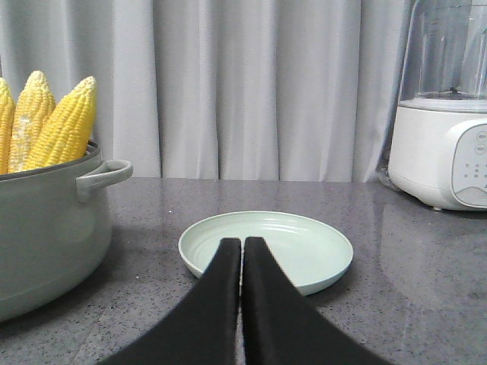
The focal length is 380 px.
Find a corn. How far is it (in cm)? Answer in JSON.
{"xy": [36, 103], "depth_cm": 44.1}
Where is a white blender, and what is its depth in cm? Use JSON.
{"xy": [438, 147], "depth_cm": 59.6}
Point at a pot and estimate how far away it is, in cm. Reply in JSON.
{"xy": [55, 214], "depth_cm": 32.6}
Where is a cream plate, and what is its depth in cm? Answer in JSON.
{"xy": [313, 254], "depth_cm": 44.7}
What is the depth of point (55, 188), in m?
0.32
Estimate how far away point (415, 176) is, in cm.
64.7
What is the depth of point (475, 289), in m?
0.40
